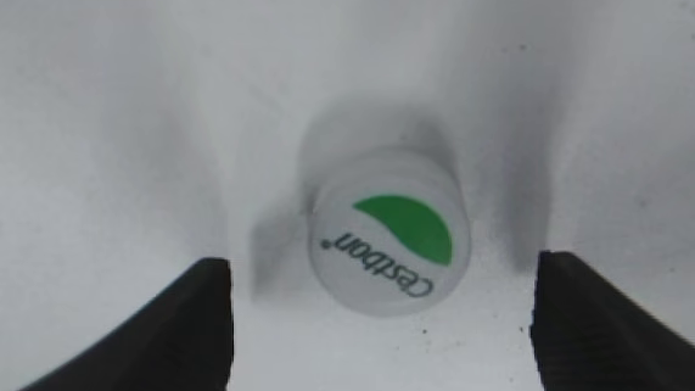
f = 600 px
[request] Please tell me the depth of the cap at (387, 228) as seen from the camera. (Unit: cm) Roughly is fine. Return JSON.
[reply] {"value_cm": 11}
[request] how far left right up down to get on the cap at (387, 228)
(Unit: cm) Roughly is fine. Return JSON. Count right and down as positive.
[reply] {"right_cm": 0, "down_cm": -2}
